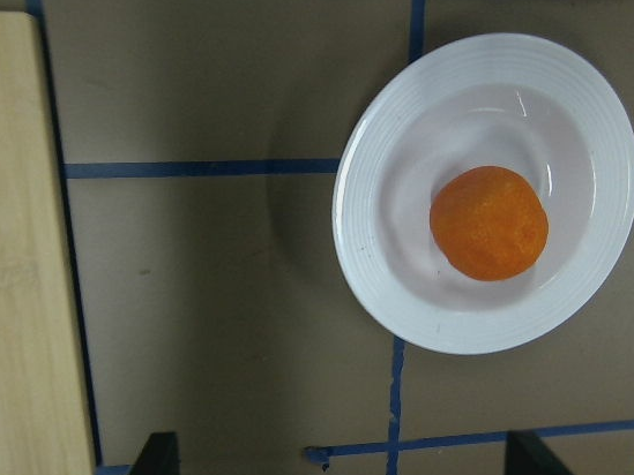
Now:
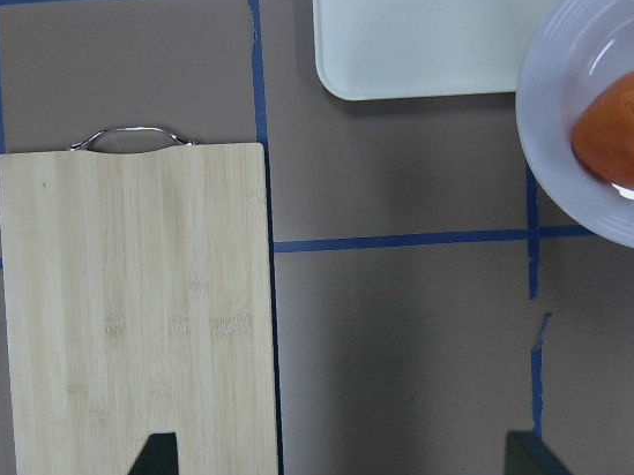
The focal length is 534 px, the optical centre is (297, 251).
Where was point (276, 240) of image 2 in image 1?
[68, 160]
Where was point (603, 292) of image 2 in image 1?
hidden
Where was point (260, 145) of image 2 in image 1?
[27, 17]
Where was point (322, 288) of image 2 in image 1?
[138, 227]
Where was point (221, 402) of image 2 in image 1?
[5, 371]
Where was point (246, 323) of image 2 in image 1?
[30, 274]
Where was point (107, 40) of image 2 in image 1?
out of view
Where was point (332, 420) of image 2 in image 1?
[157, 383]
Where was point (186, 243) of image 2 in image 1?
out of view
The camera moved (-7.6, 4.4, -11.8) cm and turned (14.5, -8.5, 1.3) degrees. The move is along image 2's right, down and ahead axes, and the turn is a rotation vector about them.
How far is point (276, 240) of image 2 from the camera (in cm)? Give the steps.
Same point in image 1: (68, 160)
Lens distortion: small
With the camera's turn undone = (68, 160) rotated by (-14.5, 8.5, -1.3) degrees = (158, 302)
Disparity in x = 158 − 276 = -118 px
Pixels from centre = 158 − 297 = -139 px
Depth = (focal length × move right − pixels from centre × move ahead) ÷ disparity = (534 × (-7.6) − (-139) × (-11.8)) ÷ (-118) = (-4058.4 − 1640.2) ÷ (-118) = -5698.6 ÷ (-118) = 48.3 cm
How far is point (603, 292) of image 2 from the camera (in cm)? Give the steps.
Same point in image 1: hidden, so can't triangulate
Depth by eye ≈ 47.5 cm
